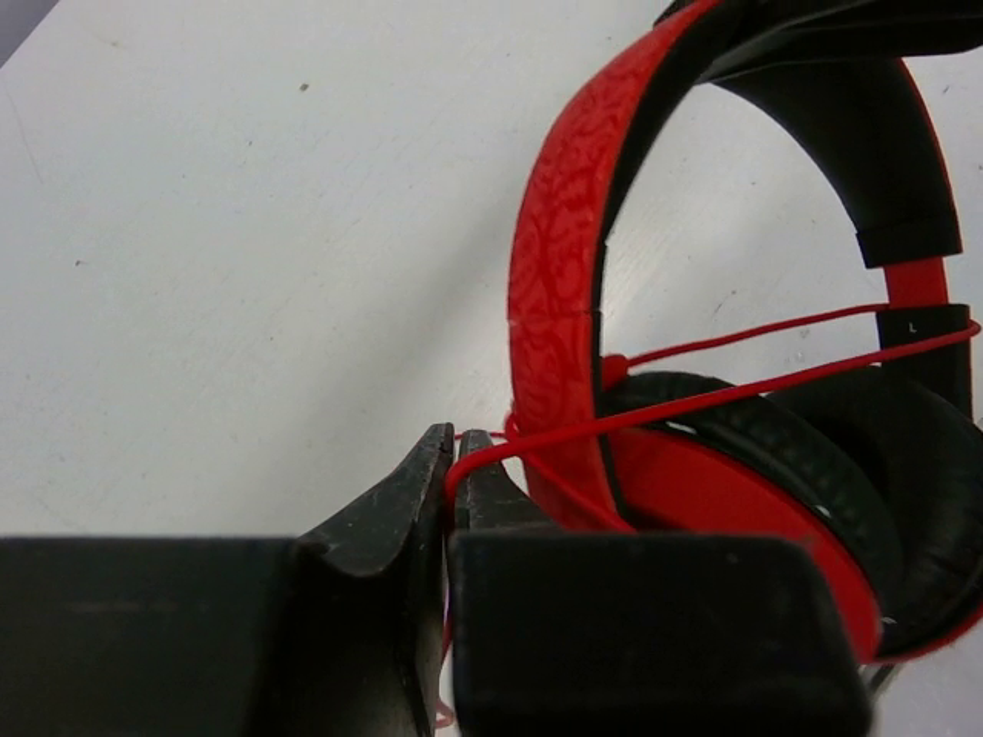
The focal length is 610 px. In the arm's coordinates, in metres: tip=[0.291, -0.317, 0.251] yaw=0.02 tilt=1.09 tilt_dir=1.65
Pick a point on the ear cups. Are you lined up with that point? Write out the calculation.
Ear cups: at (753, 492)
Where the gripper would land if it went straight down: (517, 477)
Offset right in the image ≈ 0.070 m
Offset up in the image ≈ -0.012 m
Image right, in the arm's axes = (cos(yaw), sin(yaw)) = (cos(0.02), sin(0.02)) = (1.000, 0.020)
Image up, in the arm's axes = (-sin(yaw), cos(yaw)) = (-0.020, 1.000)
Move = offset right · image right + offset up · image up = 0.070 · (1.000, 0.020) + (-0.012) · (-0.020, 1.000) = (0.070, -0.011) m
Target = tip + move = (0.291, -0.317) + (0.070, -0.011) = (0.361, -0.328) m
Length of the move = √(0.070² + (-0.011)²) = 0.071 m
Lined up (within 0.02 m)? 0.071 ≥ 0.02, so no
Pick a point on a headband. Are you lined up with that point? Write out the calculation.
Headband: at (556, 261)
Where the gripper would land if it went straight down: (517, 477)
Offset right in the image ≈ 0.025 m
Offset up in the image ≈ 0.041 m
Image right, in the arm's axes = (cos(yaw), sin(yaw)) = (cos(0.02), sin(0.02)) = (1.000, 0.020)
Image up, in the arm's axes = (-sin(yaw), cos(yaw)) = (-0.020, 1.000)
Move = offset right · image right + offset up · image up = 0.025 · (1.000, 0.020) + 0.041 · (-0.020, 1.000) = (0.024, 0.042) m
Target = tip + move = (0.291, -0.317) + (0.024, 0.042) = (0.315, -0.275) m
Length of the move = √(0.024² + 0.042²) = 0.048 m
Lined up (within 0.02 m)? 0.048 ≥ 0.02, so no
